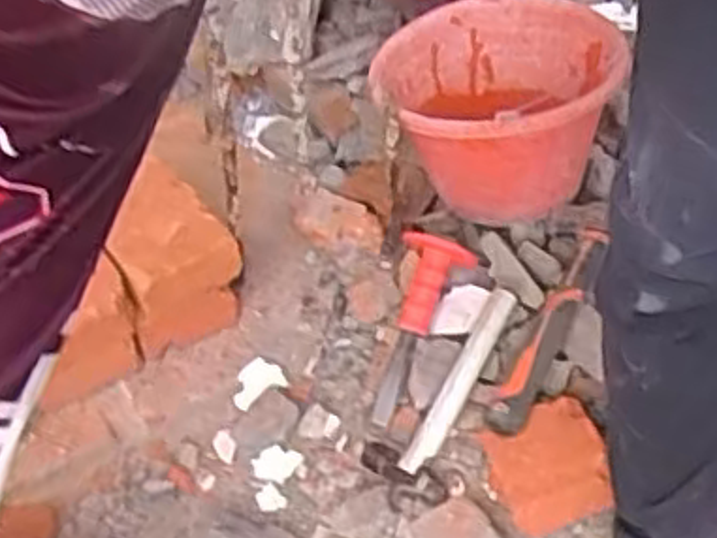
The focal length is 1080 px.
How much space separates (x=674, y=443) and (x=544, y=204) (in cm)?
37.0

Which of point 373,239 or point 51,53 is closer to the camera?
point 51,53

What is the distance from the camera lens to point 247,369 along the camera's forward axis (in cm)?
107.2

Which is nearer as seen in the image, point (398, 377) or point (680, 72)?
point (680, 72)

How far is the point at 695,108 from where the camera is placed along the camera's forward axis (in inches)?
22.79

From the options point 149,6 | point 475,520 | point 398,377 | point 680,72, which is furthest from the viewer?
point 398,377

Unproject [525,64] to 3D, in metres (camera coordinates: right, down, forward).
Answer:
(0.186, -0.226, 1.183)

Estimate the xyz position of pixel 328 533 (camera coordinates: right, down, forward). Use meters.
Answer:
(-0.027, 0.239, 0.976)

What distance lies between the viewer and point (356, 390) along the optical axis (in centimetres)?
106.8

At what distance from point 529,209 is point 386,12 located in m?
0.331

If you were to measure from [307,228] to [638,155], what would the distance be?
578 millimetres

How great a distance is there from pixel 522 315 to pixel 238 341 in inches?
11.20

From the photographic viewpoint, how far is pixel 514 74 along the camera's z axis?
1.189 m

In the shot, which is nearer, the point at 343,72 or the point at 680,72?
the point at 680,72

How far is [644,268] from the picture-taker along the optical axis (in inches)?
25.67

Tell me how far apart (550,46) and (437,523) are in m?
0.536

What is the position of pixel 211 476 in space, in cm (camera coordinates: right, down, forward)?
(-13.9, 19.8, 103.8)

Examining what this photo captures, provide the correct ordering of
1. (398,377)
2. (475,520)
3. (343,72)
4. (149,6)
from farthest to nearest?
(343,72)
(398,377)
(475,520)
(149,6)

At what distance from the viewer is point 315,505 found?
3.300ft

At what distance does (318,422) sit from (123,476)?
19.0cm

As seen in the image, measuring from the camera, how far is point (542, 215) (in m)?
1.117

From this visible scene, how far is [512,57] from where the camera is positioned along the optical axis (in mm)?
1176

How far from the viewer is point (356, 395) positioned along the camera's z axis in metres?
1.066
